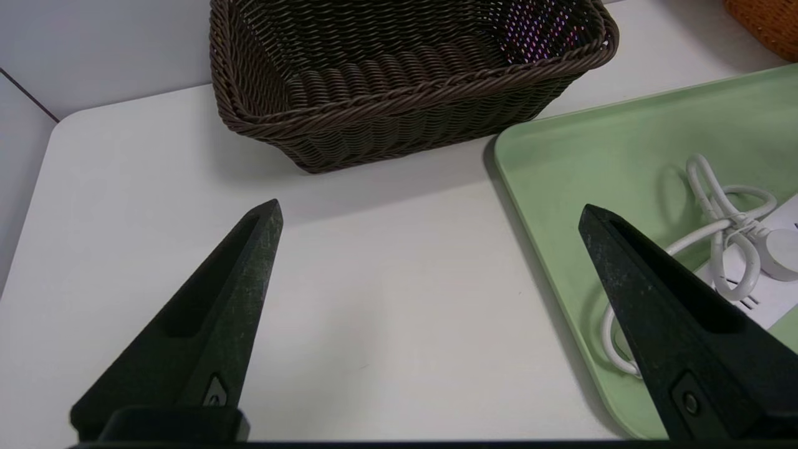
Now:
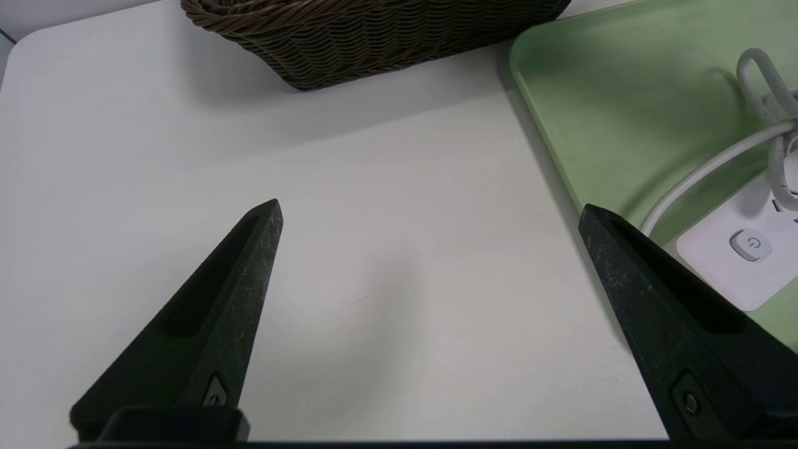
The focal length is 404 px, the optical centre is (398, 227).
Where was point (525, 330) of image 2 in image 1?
[509, 400]
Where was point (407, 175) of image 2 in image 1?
[404, 254]
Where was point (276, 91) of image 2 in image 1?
[289, 174]
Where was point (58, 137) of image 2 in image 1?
[90, 208]
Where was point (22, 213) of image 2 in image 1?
[53, 279]
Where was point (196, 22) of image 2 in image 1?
[231, 128]
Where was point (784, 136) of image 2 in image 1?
[723, 231]
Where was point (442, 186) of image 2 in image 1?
[436, 265]
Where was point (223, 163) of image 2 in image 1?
hidden
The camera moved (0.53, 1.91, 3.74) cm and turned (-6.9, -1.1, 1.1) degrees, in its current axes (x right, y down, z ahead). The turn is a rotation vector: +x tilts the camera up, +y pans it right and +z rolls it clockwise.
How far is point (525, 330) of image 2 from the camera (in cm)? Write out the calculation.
In image 1: (509, 400)
Lens distortion: small
Corrected for the turn = (509, 400) rotated by (6.9, 1.1, -1.1) degrees = (515, 344)
Parallax in y = 344 − 330 = 14 px
Pixels from centre = 344 − 227 = 117 px
Depth = (focal length × move down − pixels from centre × move ahead) ÷ parallax = (404 × 1.91 − 117 × 3.74) ÷ 14 = (771.64 − 437.58) ÷ 14 = 334.06 ÷ 14 = 23.9 cm
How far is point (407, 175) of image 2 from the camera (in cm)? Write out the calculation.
In image 1: (404, 254)
Lens distortion: small
Corrected for the turn = (404, 254) rotated by (6.9, 1.1, -1.1) degrees = (412, 205)
Parallax in y = 205 − 175 = 30 px
Pixels from centre = 205 − 227 = -22 px
Depth = (focal length × move down − pixels from centre × move ahead) ÷ parallax = (404 × 1.91 − (-22) × 3.74) ÷ 30 = (771.64 − (-82.28)) ÷ 30 = 853.92 ÷ 30 = 28.5 cm
